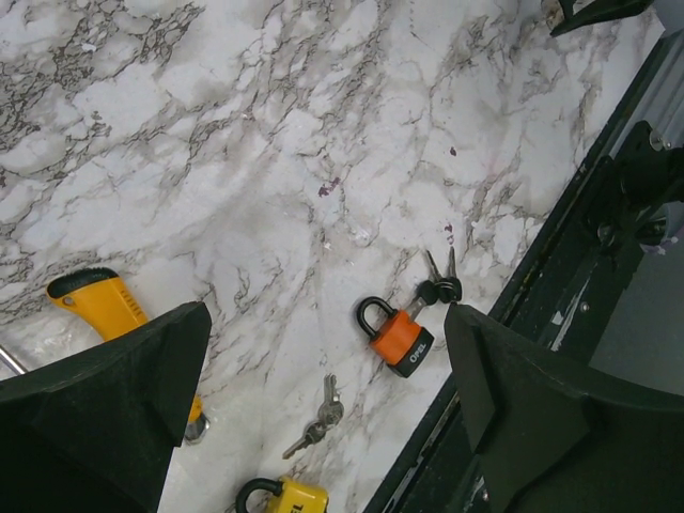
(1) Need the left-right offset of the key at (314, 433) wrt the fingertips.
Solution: Just about 1.8 centimeters left.
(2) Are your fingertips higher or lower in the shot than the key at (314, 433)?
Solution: The fingertips are higher in the shot.
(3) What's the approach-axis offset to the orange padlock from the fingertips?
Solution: Roughly 9.6 centimeters.
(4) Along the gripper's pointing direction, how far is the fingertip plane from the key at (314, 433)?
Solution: Close to 3.0 centimeters.
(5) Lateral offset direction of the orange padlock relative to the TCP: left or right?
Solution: Right.
